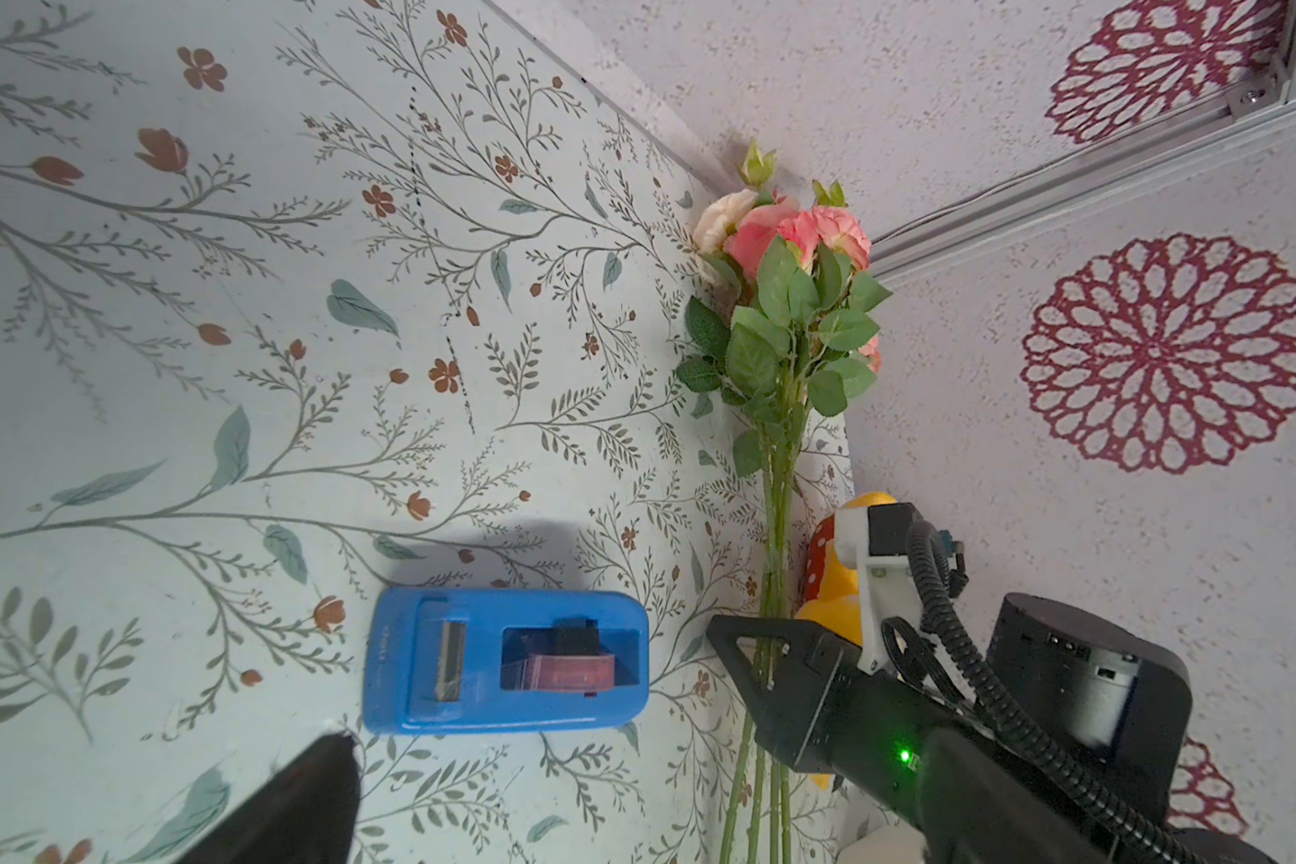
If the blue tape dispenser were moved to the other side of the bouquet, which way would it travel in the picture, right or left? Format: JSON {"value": "right"}
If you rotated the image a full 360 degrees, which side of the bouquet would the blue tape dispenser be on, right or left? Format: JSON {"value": "left"}
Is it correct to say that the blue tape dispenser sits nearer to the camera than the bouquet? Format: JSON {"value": "yes"}
